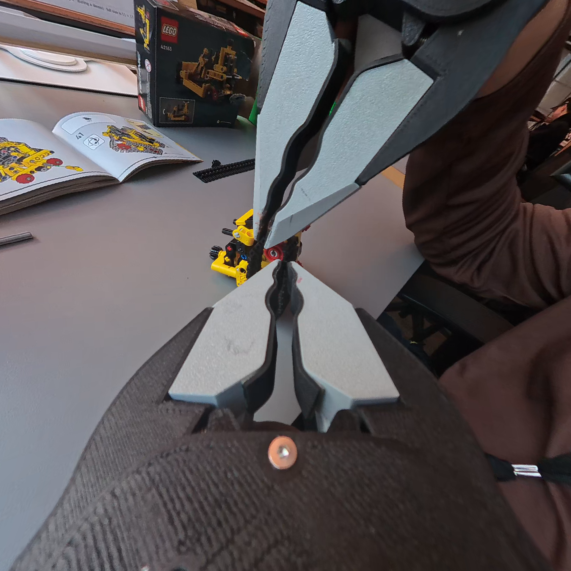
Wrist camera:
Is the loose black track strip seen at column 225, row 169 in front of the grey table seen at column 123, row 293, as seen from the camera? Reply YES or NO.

NO.

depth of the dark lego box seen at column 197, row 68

31.9 cm.

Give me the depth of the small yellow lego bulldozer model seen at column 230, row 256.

19.1 cm.

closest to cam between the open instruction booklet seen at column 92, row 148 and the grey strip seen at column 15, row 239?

The grey strip.

